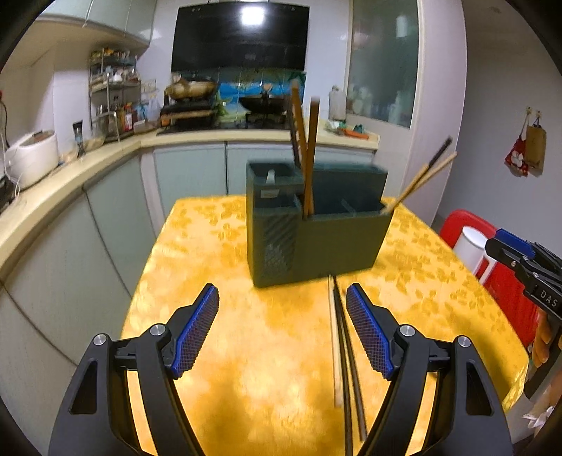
The z-distance from the camera to pixel (x=411, y=128) is 712 mm.
The z-distance from the camera to pixel (x=281, y=52) is 993 mm.
The z-distance from the camera to pixel (x=427, y=293) is 306 mm.
The z-distance from the camera to pixel (x=162, y=198) is 1005 mm.
The z-distance from the camera to pixel (x=289, y=218) is 248 mm.
